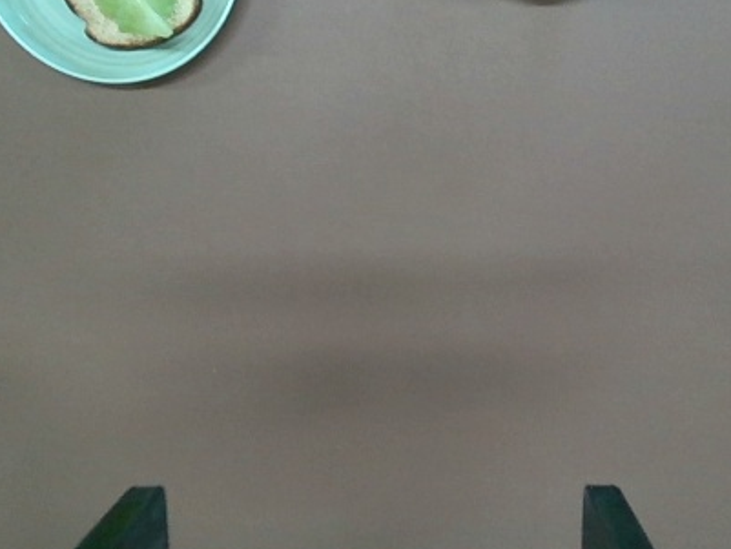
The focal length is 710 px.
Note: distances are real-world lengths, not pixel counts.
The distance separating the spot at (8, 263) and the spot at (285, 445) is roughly 28 centimetres.
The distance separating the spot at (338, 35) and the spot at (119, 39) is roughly 17 centimetres.
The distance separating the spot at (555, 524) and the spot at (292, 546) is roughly 24 centimetres.
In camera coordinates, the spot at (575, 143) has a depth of 56 centimetres.
